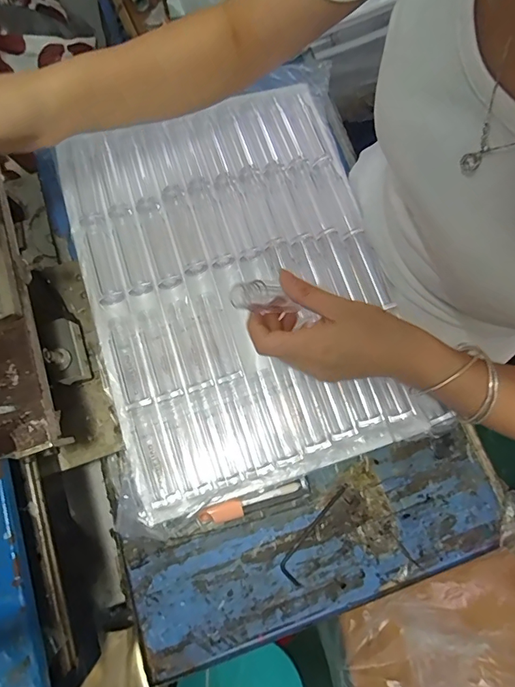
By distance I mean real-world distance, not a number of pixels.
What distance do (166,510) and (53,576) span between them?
94mm

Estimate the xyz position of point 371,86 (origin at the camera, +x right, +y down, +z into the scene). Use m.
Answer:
(0.185, -0.419, 0.657)

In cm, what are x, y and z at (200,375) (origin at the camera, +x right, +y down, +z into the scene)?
(-5.6, 3.1, 40.4)

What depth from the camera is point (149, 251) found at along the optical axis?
0.417 meters

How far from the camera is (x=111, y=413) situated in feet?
1.283

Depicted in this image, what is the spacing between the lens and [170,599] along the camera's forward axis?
40.8cm

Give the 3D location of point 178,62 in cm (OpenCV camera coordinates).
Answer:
(-6.2, -22.0, 31.2)

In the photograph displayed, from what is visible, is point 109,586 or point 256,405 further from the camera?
point 109,586

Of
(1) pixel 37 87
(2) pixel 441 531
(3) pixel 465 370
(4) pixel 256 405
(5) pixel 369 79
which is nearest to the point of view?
(1) pixel 37 87

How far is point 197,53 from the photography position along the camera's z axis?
1.039 ft

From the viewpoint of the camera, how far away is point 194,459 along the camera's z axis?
0.380 metres

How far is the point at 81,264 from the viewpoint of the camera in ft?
1.338

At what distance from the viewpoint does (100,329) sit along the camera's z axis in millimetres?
396

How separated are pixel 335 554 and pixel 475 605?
39.7cm

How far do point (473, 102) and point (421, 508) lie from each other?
39.0cm

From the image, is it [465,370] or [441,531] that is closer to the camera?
[465,370]

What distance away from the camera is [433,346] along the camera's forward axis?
0.294 metres

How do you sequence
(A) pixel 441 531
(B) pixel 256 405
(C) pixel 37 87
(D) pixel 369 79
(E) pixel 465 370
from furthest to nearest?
(D) pixel 369 79 > (A) pixel 441 531 > (B) pixel 256 405 > (E) pixel 465 370 > (C) pixel 37 87

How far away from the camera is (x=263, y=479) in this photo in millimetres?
377

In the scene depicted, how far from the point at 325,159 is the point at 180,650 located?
523 millimetres

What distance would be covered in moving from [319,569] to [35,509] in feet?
0.902

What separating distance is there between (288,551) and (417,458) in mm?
171

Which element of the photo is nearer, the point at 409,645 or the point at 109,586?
the point at 109,586
